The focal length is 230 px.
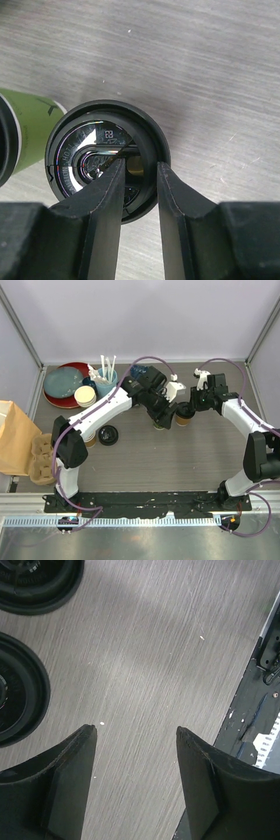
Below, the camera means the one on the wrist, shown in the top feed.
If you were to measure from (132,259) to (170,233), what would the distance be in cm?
22.9

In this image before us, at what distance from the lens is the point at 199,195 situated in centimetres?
9.0

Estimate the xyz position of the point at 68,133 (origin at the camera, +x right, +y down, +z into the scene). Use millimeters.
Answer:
(-48, -5, 154)

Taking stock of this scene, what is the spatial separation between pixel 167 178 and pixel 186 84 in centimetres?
14.6

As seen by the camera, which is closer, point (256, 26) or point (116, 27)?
point (256, 26)

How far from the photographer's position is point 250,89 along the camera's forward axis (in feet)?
0.715

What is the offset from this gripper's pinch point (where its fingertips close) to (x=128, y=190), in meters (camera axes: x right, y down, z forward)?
(-0.008, 0.015, 0.001)

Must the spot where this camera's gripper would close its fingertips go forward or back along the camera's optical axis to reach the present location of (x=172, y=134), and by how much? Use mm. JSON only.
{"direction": "forward", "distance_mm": 91}

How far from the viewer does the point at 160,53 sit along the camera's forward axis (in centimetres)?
23.1

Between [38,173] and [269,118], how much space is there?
0.874ft

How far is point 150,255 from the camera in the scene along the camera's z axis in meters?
0.267

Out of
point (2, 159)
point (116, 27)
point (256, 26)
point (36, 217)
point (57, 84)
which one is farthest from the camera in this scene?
point (57, 84)

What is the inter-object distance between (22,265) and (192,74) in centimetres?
22.3

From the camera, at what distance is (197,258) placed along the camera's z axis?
5.2 centimetres

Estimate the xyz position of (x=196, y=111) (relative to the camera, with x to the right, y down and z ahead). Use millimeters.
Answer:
(58, -29, 232)

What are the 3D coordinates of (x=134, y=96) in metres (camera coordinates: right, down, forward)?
(-0.006, -0.046, 0.243)

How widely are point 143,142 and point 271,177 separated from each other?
0.515 feet

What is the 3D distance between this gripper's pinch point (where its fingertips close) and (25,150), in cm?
9.2

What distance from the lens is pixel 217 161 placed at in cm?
23.5

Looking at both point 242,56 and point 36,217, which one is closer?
point 36,217

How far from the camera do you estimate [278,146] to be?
22.0cm

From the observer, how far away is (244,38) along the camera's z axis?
0.696 feet

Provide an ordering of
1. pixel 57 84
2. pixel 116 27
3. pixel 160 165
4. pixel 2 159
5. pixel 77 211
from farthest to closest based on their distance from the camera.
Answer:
pixel 57 84
pixel 116 27
pixel 2 159
pixel 160 165
pixel 77 211

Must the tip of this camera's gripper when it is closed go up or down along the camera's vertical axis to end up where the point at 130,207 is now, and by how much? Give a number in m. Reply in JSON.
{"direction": "down", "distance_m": 0.027}

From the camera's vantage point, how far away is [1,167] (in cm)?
16.5

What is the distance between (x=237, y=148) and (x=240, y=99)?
4.9 centimetres
